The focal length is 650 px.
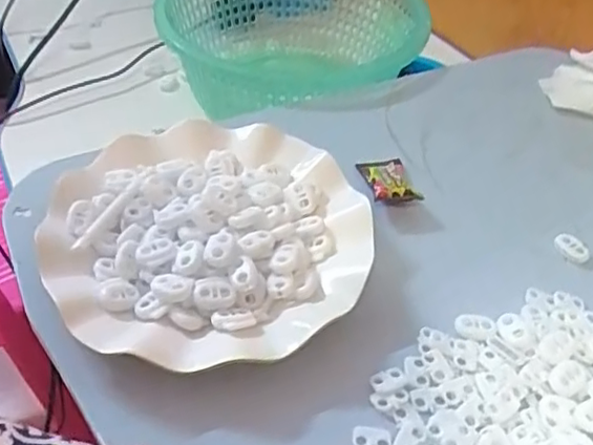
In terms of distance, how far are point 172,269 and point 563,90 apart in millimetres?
360

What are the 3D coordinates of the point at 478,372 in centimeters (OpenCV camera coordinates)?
(9.3, 7.6, 33.5)

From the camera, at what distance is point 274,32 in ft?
2.356

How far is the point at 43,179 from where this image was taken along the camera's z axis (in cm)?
41.3

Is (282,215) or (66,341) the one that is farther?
(282,215)

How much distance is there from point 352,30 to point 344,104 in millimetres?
218

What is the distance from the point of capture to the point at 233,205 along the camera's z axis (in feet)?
1.232

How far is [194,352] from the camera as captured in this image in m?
0.319

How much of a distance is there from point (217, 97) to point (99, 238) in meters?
0.229

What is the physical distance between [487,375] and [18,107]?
48.6 cm

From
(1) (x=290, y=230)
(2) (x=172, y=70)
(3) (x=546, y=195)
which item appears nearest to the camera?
(1) (x=290, y=230)

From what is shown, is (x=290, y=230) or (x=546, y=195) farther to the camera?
(x=546, y=195)

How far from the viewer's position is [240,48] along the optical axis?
719mm

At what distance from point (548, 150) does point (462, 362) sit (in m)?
0.219

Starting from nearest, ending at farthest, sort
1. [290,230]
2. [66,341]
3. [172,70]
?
[66,341] → [290,230] → [172,70]

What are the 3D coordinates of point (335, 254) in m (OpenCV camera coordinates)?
(0.022, 0.018, 0.373)

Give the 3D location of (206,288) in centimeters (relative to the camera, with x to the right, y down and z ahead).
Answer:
(-4.7, 3.4, 33.7)

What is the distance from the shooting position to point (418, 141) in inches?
18.72

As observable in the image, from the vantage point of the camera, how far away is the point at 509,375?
33.2 cm

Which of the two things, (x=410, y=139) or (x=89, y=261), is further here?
(x=410, y=139)

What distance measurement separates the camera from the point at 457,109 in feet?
1.673

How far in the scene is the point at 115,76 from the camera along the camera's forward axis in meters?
0.658

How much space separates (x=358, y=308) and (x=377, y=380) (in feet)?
0.126
